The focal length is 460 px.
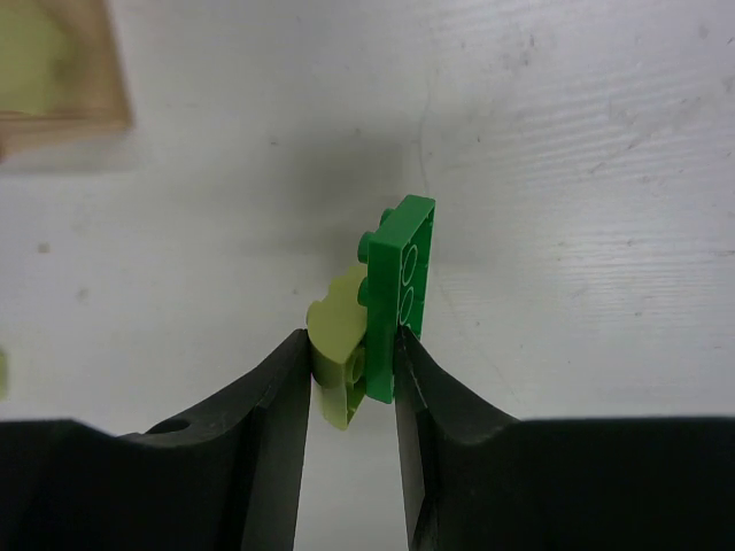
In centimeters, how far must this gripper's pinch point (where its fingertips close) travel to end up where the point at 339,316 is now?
1.2

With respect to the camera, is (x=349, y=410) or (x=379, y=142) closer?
(x=349, y=410)

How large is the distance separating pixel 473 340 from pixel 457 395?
4.29 inches

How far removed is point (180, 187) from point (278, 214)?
43 mm

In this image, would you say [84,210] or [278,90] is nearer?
[278,90]

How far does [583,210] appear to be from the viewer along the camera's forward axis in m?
0.165

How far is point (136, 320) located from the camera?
0.220 meters

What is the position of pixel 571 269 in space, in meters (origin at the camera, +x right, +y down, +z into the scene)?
(0.078, -0.004, 0.174)

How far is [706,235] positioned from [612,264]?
0.106 ft

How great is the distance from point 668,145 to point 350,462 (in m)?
0.197

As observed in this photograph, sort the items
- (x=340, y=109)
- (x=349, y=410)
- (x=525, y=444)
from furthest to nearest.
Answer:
(x=340, y=109) > (x=349, y=410) > (x=525, y=444)

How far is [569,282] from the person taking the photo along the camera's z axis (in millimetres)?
177

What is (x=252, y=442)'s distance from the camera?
2.75 inches

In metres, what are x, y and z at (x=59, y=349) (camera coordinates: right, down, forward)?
(-0.164, 0.037, 0.237)

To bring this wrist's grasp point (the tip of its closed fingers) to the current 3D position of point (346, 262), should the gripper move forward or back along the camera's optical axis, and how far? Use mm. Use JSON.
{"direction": "forward", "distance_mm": 40}

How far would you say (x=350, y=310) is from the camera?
0.143 m

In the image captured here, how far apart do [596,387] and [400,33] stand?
0.161 m

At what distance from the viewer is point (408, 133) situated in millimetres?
164

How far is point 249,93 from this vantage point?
168 millimetres

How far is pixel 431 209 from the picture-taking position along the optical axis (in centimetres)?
13.9

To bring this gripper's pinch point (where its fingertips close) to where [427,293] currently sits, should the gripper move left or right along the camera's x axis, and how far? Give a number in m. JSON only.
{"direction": "right", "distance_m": 0.029}

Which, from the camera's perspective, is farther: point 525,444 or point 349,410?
point 349,410

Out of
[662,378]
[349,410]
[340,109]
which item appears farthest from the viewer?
[662,378]

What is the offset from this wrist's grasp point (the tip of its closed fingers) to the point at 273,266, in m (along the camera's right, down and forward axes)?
(-0.036, -0.024, 0.046)

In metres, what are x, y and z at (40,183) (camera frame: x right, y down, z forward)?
(-0.145, -0.042, 0.198)

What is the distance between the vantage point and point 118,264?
20.9cm

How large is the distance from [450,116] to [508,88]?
2.1 cm
